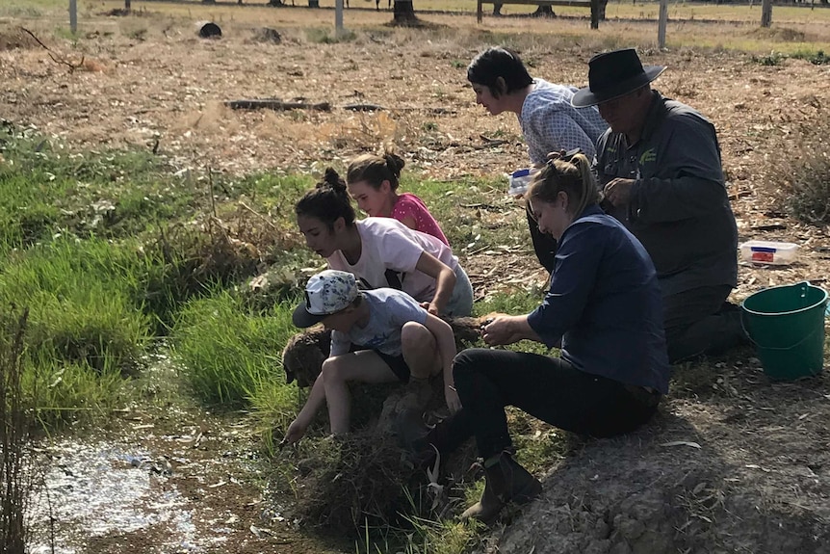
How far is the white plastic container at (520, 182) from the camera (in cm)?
558.6
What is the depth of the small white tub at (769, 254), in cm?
605.1
